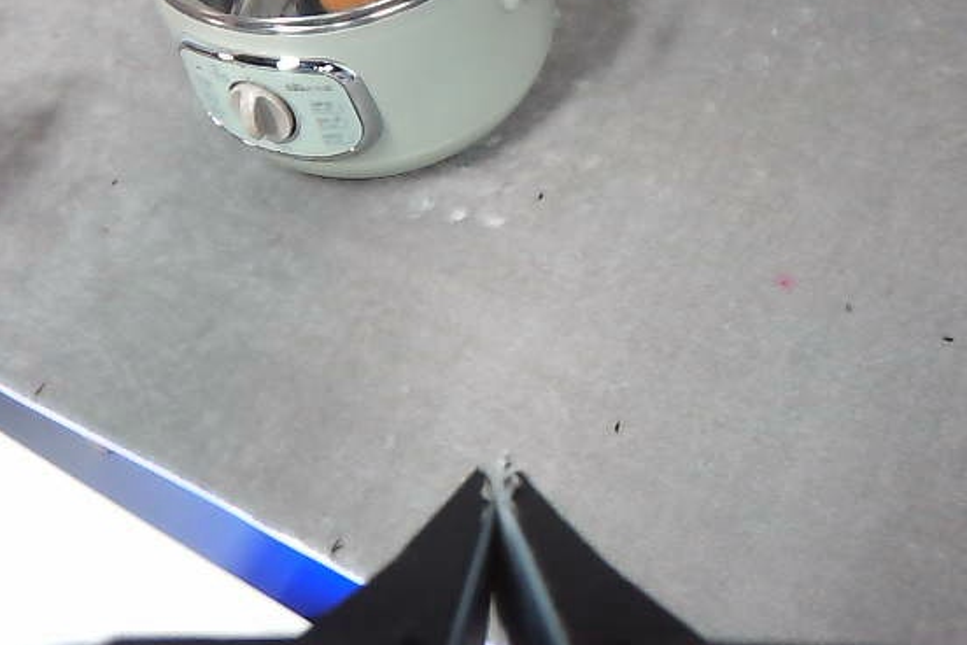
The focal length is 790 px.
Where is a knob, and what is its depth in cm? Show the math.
Pixel: (267, 116)
Edge pixels: (249, 82), (279, 142)
Size in the image = sqrt((279 - 249)^2 + (142 - 82)^2) = 67 px
Physical size: about 3.7 cm
Distance = focal length * physical size / size in the image = 790 * 3.7 / 67 = 43.6 cm
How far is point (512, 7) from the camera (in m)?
0.450
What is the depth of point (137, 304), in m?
0.497
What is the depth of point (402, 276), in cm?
48.7
